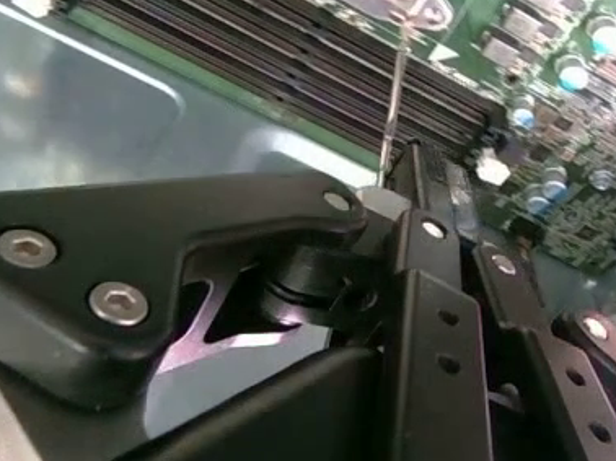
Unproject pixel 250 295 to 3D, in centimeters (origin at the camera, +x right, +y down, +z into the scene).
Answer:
(-1.0, 1.1, 11.3)

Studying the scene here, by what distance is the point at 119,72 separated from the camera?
219 mm

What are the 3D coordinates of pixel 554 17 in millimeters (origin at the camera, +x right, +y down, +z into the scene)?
(73, -63, 183)

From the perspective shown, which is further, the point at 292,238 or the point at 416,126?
the point at 416,126

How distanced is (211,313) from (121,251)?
0.03 m

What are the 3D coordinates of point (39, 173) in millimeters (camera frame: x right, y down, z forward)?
(-72, -15, 182)

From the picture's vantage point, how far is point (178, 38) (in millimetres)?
215

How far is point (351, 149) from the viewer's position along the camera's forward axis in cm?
23.3

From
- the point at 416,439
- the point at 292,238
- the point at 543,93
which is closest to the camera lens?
the point at 416,439

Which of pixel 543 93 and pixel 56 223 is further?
pixel 543 93

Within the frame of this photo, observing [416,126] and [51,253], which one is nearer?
[51,253]

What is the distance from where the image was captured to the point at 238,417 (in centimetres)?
7.3

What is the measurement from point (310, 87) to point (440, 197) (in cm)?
9.1

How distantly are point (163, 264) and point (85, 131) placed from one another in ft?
0.42

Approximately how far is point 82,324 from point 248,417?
0.067 feet

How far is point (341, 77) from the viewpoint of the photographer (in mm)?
212

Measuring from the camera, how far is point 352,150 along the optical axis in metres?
0.23

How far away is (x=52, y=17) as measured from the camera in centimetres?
21.6

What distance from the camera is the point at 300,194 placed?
0.368 ft

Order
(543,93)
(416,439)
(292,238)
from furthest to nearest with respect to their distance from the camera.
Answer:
(543,93) → (292,238) → (416,439)

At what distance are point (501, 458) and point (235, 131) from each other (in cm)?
16.3

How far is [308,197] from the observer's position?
0.11 metres
